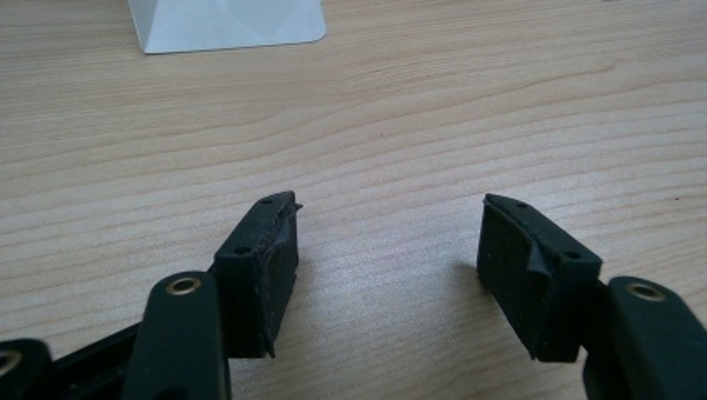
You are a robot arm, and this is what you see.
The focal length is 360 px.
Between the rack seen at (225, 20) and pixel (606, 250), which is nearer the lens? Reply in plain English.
Between pixel (606, 250) and the rack seen at (225, 20), the lens is nearest to pixel (606, 250).
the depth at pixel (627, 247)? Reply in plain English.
The z-distance from the camera to pixel (627, 247) is 11.4 cm.
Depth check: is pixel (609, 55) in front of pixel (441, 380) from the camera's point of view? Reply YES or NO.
NO
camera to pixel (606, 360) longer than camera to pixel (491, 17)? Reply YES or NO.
NO
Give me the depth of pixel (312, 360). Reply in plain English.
Measured from the camera, pixel (312, 360) is 9.3 cm away.
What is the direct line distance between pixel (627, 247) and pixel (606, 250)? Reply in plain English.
The distance of pixel (627, 247) from pixel (606, 250) is about 0.7 cm.
